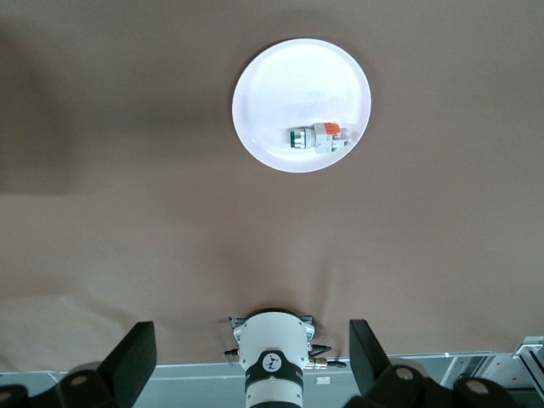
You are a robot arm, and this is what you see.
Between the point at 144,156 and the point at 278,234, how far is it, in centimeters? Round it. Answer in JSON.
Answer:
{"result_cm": 26}
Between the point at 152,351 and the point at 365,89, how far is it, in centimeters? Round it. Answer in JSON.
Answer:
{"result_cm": 40}
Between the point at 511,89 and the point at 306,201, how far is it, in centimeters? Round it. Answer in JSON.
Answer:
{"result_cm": 32}
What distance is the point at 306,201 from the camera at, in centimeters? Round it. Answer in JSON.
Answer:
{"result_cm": 55}
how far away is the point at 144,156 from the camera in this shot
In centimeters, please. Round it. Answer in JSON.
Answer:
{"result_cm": 50}
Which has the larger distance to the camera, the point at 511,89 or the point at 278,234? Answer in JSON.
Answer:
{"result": "point at 278,234"}
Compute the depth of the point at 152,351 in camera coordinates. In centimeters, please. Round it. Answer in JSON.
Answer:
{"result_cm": 14}
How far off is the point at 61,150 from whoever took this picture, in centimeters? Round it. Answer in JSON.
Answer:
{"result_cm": 49}
